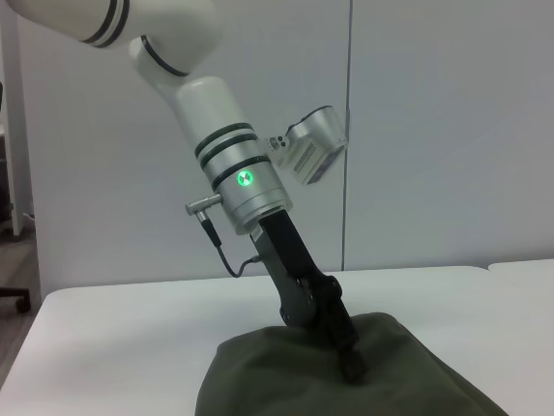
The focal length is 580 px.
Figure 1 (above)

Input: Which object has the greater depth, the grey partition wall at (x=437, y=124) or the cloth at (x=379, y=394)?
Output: The grey partition wall
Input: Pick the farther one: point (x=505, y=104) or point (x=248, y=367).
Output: Point (x=505, y=104)
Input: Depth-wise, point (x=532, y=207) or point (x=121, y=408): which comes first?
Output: Point (x=121, y=408)
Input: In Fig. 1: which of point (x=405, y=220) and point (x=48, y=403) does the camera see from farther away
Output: Point (x=405, y=220)
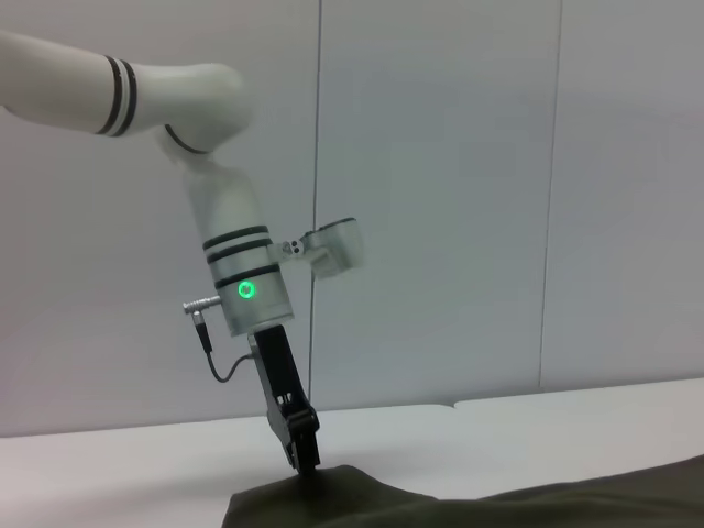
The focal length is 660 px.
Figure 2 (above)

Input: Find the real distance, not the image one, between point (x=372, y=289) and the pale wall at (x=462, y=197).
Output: 197mm
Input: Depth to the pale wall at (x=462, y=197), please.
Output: 985mm
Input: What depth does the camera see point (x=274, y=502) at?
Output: 578mm
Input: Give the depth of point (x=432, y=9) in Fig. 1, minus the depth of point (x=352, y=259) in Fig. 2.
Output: 197mm
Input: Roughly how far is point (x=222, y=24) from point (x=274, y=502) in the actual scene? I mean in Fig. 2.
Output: 561mm
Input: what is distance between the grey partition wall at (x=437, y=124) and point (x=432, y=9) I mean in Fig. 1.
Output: 155mm
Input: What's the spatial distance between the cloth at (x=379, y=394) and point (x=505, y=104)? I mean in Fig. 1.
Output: 541mm
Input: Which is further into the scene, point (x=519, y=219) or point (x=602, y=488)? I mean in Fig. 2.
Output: Point (x=519, y=219)
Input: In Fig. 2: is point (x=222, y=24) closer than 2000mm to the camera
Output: Yes
